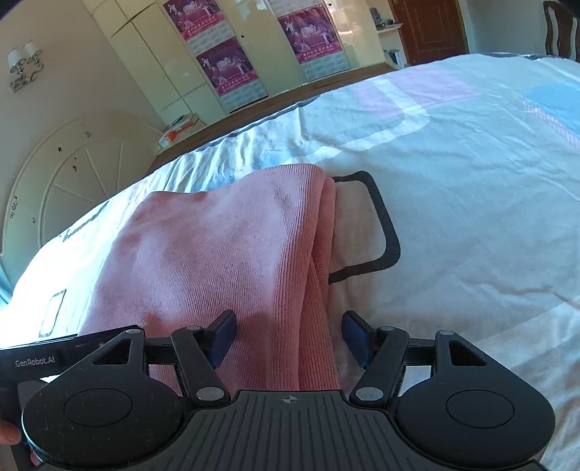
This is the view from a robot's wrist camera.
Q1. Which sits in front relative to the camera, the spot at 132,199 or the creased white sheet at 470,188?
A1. Pretty sure it's the creased white sheet at 470,188.

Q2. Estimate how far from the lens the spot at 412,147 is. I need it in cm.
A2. I'd estimate 22.6 cm.

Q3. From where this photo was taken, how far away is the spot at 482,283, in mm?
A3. Approximately 132 mm.

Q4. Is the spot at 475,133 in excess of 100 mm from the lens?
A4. Yep

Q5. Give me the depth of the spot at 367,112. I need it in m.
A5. It's roughly 0.298 m from the lens.

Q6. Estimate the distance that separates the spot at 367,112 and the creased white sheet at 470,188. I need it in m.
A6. That's roughly 0.183 m.

